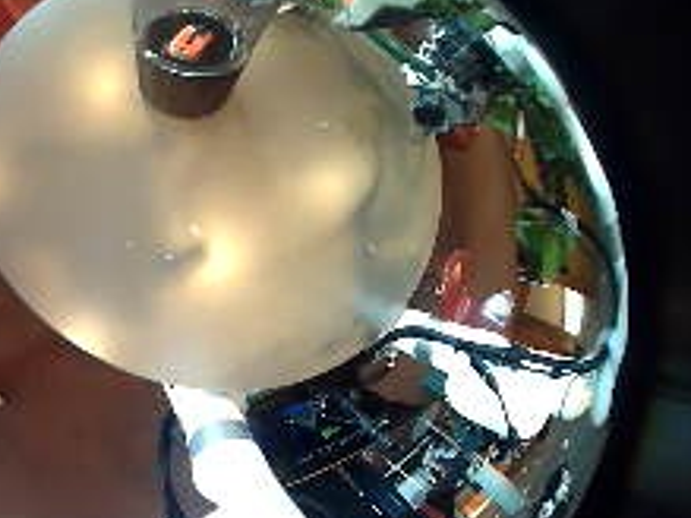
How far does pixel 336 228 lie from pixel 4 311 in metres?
1.255

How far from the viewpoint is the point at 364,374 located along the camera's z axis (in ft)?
1.943

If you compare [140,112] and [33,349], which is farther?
[33,349]

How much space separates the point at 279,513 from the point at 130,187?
379 millimetres

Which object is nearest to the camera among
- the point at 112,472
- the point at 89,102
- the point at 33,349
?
the point at 89,102

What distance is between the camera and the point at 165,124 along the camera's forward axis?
21.1cm

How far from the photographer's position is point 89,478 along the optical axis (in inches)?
14.69

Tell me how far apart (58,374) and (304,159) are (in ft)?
4.026

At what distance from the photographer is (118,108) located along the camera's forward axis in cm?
16.9

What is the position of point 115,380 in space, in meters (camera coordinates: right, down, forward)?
(-0.922, 0.525, 0.577)

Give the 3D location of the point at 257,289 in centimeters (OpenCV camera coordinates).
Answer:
(-11.3, 3.9, 30.2)

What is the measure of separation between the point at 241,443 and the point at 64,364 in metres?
1.026

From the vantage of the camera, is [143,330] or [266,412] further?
[266,412]

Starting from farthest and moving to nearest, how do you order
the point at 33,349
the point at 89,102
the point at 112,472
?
the point at 112,472 → the point at 33,349 → the point at 89,102

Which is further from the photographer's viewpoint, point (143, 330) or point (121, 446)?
point (121, 446)

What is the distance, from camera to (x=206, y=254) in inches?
9.89

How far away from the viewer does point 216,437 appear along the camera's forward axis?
0.201 meters

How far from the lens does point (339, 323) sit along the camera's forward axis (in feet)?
1.354

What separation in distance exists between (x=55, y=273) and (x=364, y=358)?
62.0cm

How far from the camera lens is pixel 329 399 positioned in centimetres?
44.1

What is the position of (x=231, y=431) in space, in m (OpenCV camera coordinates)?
(-0.115, 0.211, 0.220)

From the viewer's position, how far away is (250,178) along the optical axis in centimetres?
28.9

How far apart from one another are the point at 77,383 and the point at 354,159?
4.206 feet
